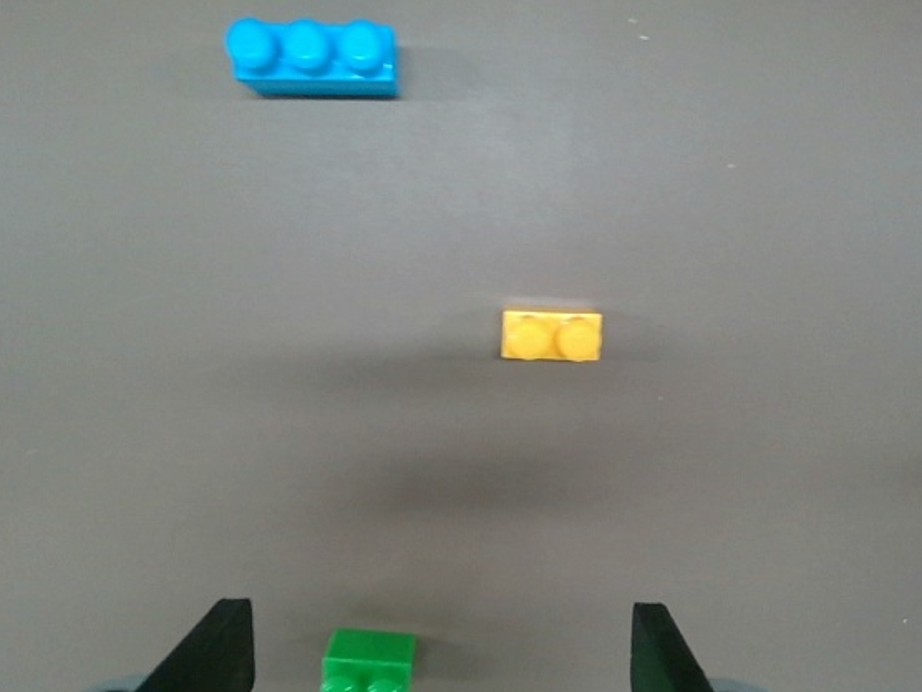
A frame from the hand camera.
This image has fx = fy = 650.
### If the aim is to nudge the small green two-stud brick at pixel column 368, row 664 so it ends up nearer the yellow block at pixel column 549, row 334, should the gripper contact the small green two-stud brick at pixel column 368, row 664 on its left or right side from the camera's perspective?
A. right B. left
B

### If you're looking at the yellow block at pixel column 549, row 334 in the image and want to look at the small green two-stud brick at pixel column 368, row 664 next, which way do you shift your gaze, right or left?
A. left B. right
A

### If the image were rotated 180 degrees, which side would the blue brick at pixel column 299, row 58 be on, left or right?
A. right B. left
A

### Would turning the camera left swing it toward or away from the blue brick at pixel column 299, row 58?
A. toward B. away from
A

